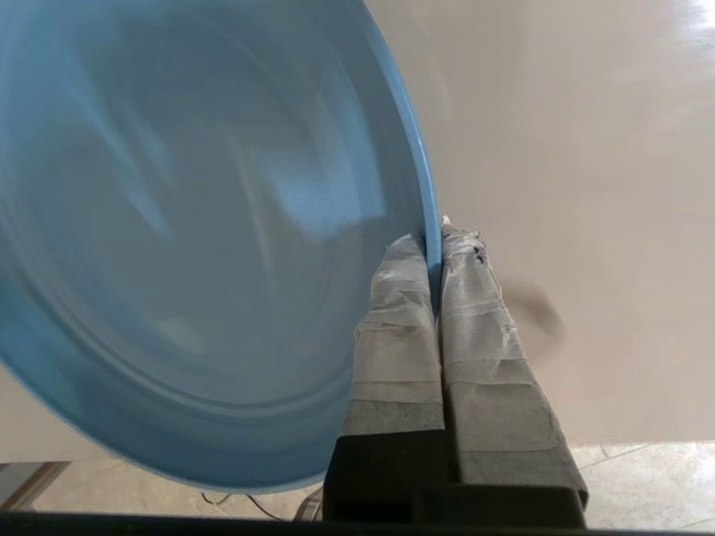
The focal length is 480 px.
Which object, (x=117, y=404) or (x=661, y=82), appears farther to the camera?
(x=117, y=404)

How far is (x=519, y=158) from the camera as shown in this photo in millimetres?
146

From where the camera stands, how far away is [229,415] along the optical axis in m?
0.189

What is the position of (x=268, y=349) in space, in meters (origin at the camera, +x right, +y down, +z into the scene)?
(-0.034, 0.032, 0.188)

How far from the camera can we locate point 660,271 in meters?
0.148

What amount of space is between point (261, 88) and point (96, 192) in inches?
3.26

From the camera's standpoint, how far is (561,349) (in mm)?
167

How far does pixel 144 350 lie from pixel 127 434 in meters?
0.033

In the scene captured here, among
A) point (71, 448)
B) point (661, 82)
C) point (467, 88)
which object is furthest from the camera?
point (71, 448)

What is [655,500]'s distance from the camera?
1.321 meters

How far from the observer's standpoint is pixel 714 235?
0.139 metres

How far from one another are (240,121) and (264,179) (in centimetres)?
2.1

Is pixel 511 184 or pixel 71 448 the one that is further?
pixel 71 448

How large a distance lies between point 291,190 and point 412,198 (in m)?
0.050

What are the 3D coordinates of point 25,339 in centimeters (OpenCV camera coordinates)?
(-12.4, 2.7, 18.9)

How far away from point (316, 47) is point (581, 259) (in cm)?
10.5

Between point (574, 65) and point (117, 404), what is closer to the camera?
point (574, 65)

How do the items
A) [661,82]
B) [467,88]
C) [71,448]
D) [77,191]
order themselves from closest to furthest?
[661,82] < [467,88] < [77,191] < [71,448]

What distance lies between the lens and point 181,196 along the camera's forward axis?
0.627ft

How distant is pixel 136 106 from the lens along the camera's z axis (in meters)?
0.181

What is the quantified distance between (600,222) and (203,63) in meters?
0.141

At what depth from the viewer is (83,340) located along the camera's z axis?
0.198m

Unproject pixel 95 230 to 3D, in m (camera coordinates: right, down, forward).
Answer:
(-0.103, -0.015, 0.197)
